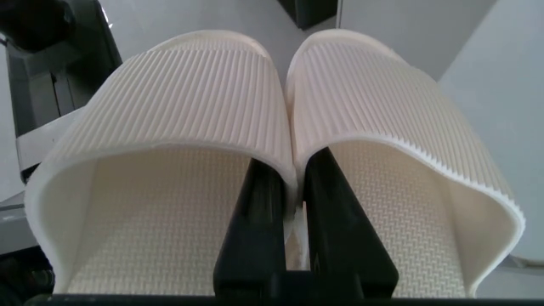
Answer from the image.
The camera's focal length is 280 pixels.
Prompt: From the viewpoint of this shot, is the spot at <272, 31> under 100 centimeters away?
Response: Yes.

